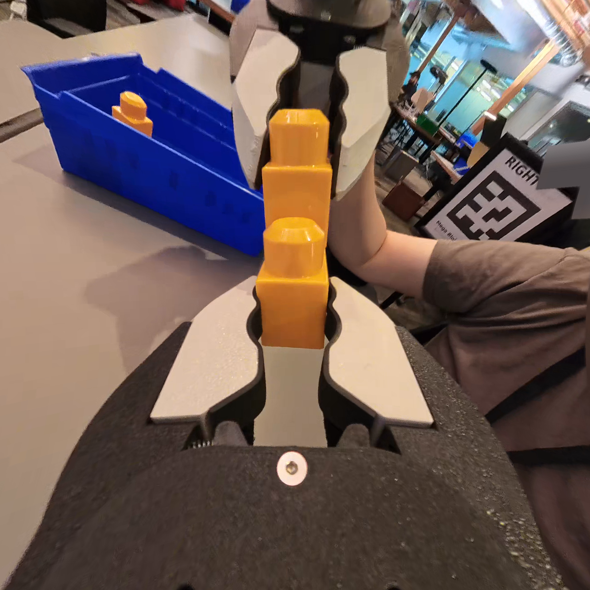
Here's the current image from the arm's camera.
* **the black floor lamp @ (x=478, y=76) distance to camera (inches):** 194.2
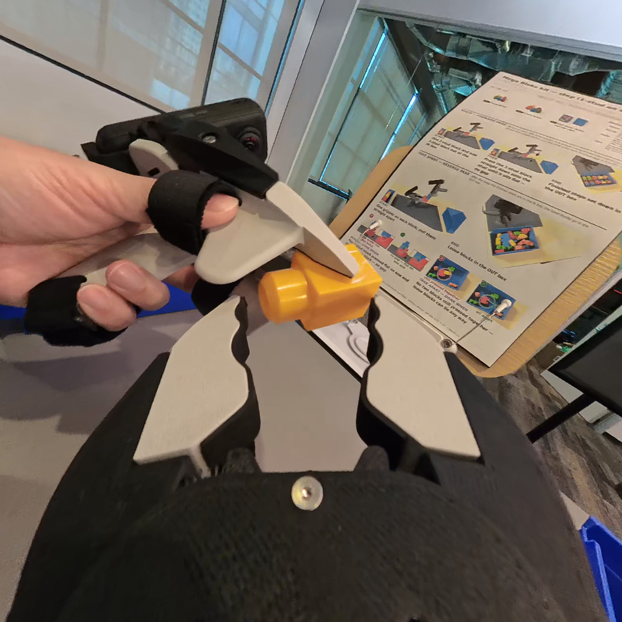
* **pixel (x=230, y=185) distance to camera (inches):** 4.9
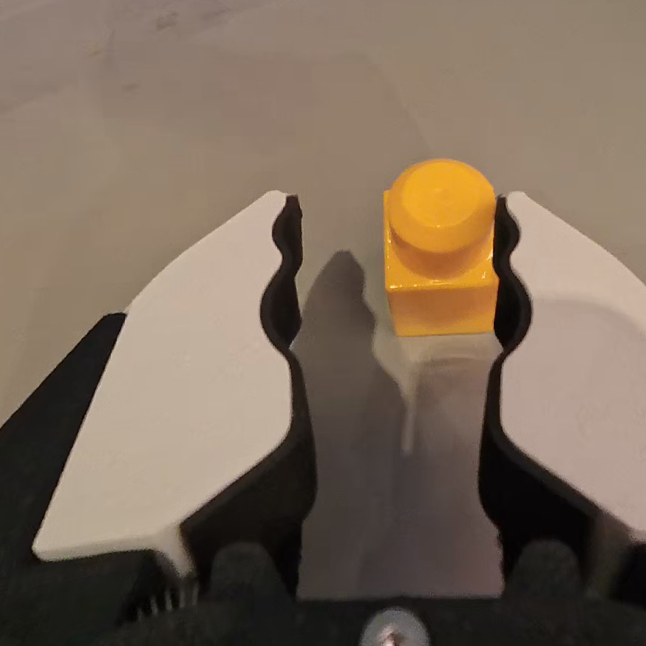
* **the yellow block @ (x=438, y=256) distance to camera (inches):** 5.5
